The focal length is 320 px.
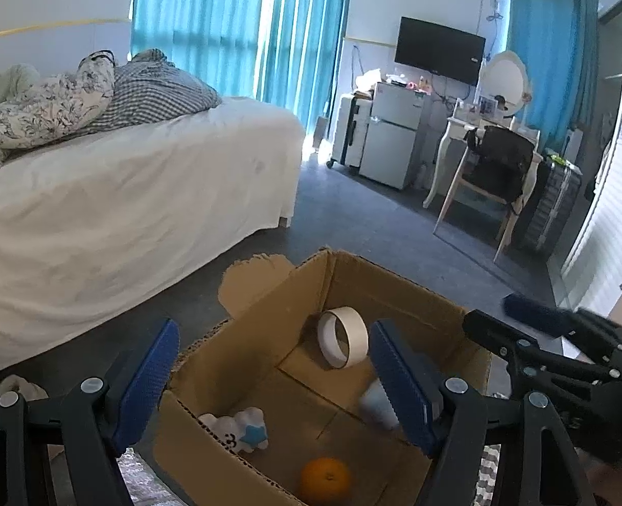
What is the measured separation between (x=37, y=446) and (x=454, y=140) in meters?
2.36

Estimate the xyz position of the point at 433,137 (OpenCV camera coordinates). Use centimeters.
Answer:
(106.4, -95.5, 242.0)

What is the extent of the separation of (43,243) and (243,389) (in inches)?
25.11

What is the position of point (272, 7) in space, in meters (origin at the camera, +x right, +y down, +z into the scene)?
(-0.327, -2.626, 2.616)

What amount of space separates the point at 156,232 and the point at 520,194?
5.932 feet

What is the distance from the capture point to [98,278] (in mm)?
744

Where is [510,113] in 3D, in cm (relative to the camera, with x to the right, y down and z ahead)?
(158.1, -102.9, 190.5)

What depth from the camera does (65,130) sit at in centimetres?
72.4

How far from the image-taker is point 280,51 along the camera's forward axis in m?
2.85

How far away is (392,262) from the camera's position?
1.57 m

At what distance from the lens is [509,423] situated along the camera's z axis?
0.07 metres

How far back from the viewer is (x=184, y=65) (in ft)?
7.41

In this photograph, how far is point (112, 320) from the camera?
86.6 cm

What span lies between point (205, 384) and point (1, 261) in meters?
0.65

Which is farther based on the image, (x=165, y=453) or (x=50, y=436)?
(x=165, y=453)

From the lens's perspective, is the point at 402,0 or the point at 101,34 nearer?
the point at 101,34

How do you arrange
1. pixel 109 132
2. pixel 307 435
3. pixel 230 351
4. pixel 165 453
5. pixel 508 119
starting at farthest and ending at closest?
pixel 508 119
pixel 109 132
pixel 307 435
pixel 230 351
pixel 165 453

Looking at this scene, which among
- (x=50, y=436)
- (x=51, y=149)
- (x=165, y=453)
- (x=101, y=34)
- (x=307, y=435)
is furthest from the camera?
(x=101, y=34)

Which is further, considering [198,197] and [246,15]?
[246,15]

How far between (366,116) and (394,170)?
475 millimetres

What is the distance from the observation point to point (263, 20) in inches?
105.38

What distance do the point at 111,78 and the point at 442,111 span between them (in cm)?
237.9

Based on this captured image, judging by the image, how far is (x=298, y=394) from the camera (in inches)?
14.81
